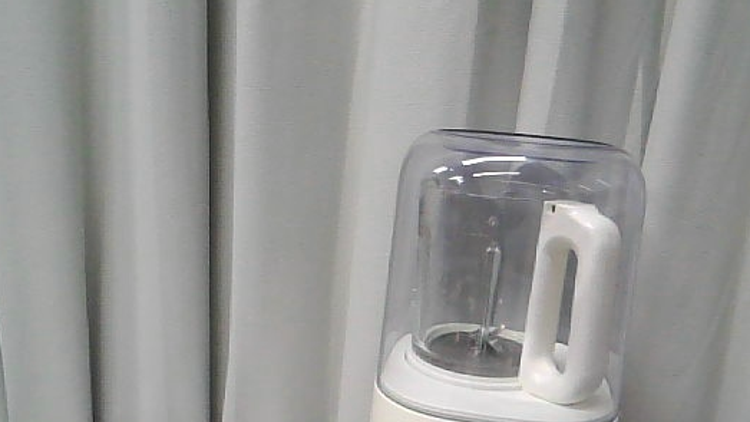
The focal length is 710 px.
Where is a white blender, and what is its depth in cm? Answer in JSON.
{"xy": [499, 378], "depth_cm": 57.1}
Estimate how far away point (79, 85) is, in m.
0.706
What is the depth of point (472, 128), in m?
0.660
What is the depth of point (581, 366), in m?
0.531
